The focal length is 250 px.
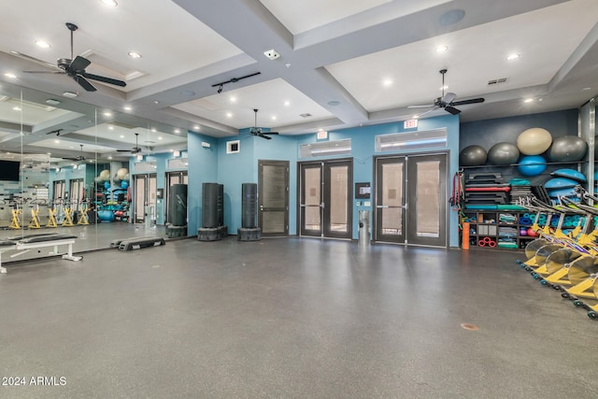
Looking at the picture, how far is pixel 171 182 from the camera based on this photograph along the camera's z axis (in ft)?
33.2

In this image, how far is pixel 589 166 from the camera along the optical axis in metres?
5.62

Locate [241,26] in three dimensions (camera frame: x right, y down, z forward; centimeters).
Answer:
(-72, -217, 318)

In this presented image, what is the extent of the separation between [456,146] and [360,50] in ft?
14.0

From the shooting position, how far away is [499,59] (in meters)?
4.22

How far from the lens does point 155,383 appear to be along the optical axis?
5.55 feet

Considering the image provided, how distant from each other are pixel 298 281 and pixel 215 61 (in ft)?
13.0

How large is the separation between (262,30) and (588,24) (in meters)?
4.33

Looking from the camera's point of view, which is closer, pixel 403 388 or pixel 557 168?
pixel 403 388

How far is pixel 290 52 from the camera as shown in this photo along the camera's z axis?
3.77m

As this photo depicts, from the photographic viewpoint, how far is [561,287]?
3455 millimetres

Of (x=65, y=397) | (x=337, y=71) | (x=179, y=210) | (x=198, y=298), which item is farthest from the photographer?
(x=179, y=210)

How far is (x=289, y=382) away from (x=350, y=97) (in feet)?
18.3

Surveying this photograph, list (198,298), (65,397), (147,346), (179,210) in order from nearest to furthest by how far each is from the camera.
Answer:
(65,397), (147,346), (198,298), (179,210)

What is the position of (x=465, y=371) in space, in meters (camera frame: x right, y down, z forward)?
(1.21, 1.24, 1.83)

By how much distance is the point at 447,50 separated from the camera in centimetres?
398

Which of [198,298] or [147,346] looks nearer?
[147,346]

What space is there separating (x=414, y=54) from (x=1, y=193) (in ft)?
27.3

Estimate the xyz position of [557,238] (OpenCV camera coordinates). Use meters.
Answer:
(4.06, 0.62, 3.99)

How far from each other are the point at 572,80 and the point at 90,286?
8.62 meters

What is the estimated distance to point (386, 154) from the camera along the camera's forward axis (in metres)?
7.35

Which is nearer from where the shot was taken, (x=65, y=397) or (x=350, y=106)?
(x=65, y=397)

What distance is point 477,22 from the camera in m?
3.09
